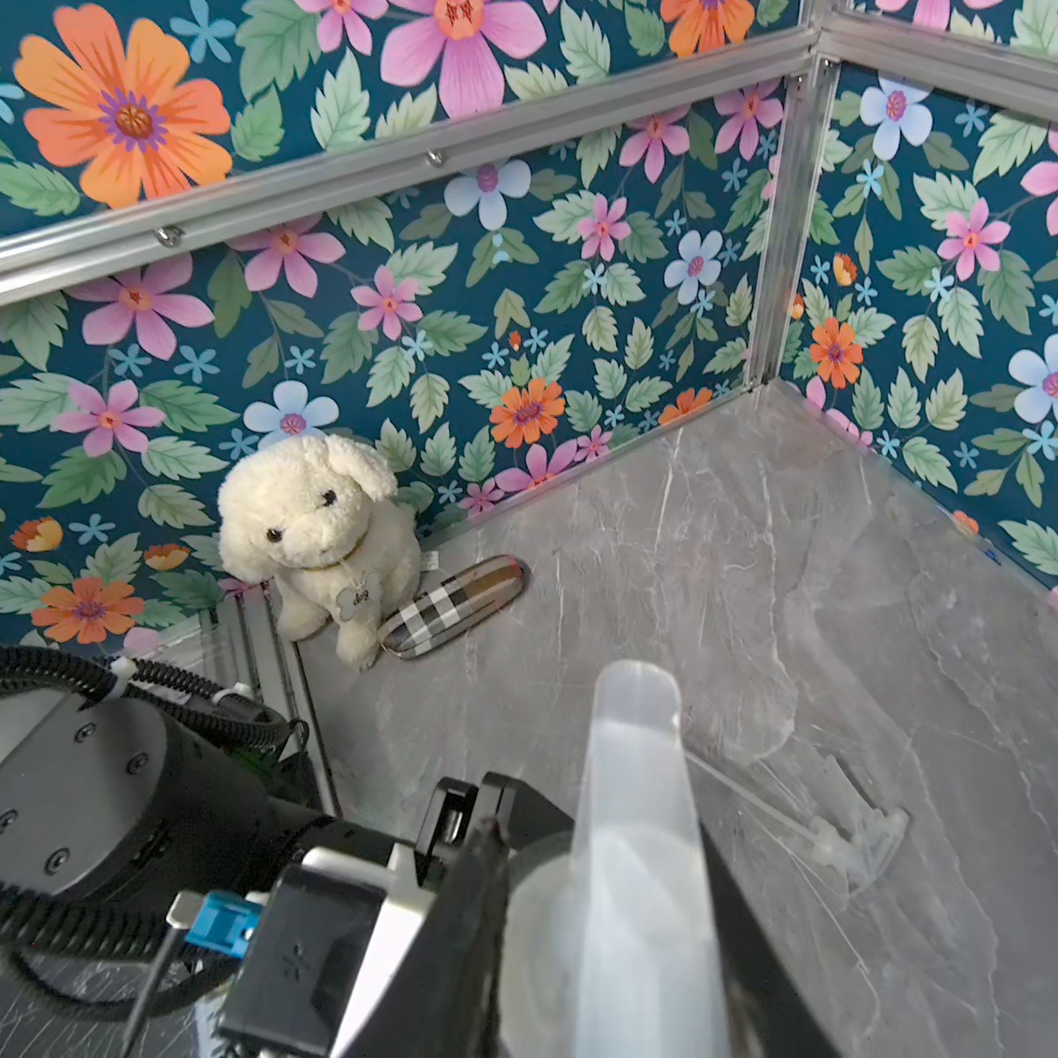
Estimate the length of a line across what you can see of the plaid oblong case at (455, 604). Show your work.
True span ≈ 16.6 cm
Edges: (385, 649), (522, 563)
Apparent span = sqrt((522 - 385)^2 + (649 - 563)^2) = 162 px
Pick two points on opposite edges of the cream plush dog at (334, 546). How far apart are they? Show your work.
True span ≈ 21.9 cm
Edges: (225, 480), (413, 594)
Apparent span = sqrt((413 - 225)^2 + (594 - 480)^2) = 220 px
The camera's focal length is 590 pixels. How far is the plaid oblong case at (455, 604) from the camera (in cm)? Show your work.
Distance from the camera = focal length * true span / apparent span = 590 * 16.6 / 162 = 60.5 cm
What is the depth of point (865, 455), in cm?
77.0
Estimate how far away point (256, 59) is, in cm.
41.3
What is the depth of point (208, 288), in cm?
48.8
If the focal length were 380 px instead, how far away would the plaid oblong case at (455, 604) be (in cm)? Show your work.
Distance from the camera = focal length * true span / apparent span = 380 * 16.6 / 162 = 38.9 cm
